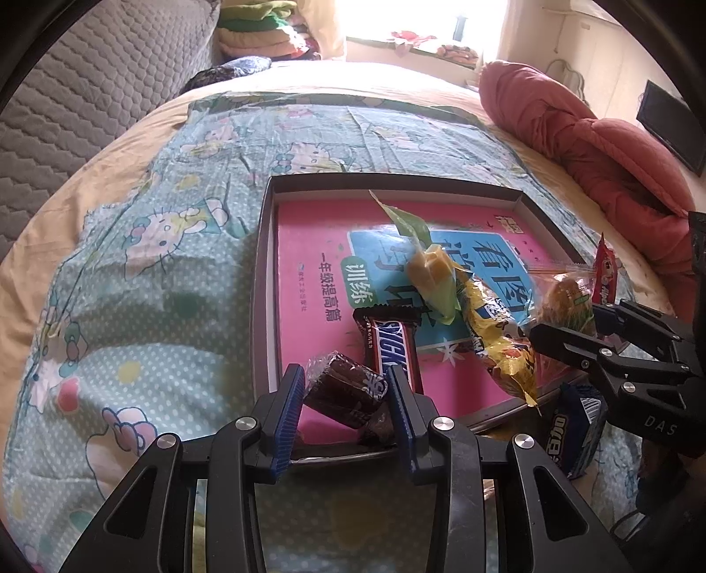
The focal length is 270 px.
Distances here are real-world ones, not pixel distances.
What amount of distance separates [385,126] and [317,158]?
0.198 metres

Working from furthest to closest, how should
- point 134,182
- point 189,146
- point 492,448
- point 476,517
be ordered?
point 189,146
point 134,182
point 492,448
point 476,517

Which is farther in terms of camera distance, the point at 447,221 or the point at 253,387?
the point at 447,221

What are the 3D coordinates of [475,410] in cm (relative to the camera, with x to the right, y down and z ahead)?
(7.5, 6.4, 14.0)

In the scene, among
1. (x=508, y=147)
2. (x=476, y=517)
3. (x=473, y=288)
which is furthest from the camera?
(x=508, y=147)

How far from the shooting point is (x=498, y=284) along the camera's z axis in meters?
0.204

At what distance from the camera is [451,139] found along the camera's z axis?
42.2 cm

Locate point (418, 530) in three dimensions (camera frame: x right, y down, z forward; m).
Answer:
(0.036, 0.115, 0.098)

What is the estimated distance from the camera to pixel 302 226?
0.219 metres

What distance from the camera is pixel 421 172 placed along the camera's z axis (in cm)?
31.3

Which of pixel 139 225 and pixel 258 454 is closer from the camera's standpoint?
pixel 258 454

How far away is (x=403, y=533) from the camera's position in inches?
3.82

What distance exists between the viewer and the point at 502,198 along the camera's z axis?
0.276m

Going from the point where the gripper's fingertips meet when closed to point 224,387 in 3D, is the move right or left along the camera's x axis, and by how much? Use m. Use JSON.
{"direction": "left", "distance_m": 0.070}

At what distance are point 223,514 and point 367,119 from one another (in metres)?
0.536

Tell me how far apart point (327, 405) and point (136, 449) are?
10.1 centimetres

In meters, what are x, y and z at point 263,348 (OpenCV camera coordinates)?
(-0.043, 0.023, 0.132)

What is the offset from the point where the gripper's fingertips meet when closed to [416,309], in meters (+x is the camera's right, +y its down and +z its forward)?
(0.043, -0.031, 0.033)

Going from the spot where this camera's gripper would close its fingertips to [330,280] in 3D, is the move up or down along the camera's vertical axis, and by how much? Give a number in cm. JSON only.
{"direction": "up", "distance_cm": 5.0}

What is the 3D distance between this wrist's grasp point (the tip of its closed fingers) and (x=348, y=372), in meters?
0.023

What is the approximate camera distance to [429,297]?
0.548ft

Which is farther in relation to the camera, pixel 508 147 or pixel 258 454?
pixel 508 147

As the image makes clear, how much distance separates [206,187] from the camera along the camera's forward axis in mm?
249

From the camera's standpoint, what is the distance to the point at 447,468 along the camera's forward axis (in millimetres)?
60

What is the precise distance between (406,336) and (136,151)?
49.1cm

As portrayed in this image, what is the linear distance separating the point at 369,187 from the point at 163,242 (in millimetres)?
193

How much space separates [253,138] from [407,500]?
0.442 m
